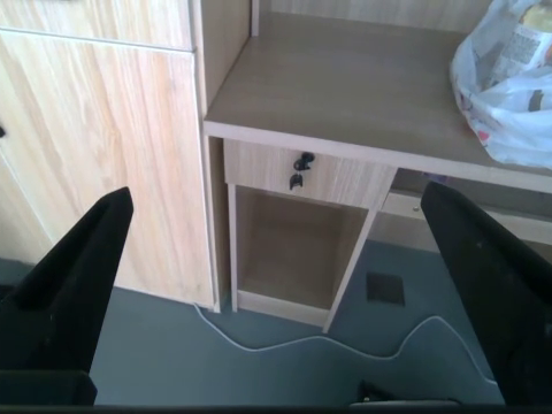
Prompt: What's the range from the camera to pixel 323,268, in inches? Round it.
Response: Looks like 41 inches.

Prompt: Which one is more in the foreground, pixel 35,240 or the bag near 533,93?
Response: Should be the bag near 533,93.

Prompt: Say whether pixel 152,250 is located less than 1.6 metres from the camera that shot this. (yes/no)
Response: yes

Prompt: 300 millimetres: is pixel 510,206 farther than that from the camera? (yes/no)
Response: yes

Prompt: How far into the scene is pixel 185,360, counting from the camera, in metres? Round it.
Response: Around 0.96 metres.

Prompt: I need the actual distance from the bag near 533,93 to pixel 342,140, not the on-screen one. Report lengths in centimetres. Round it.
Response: Roughly 24 centimetres.

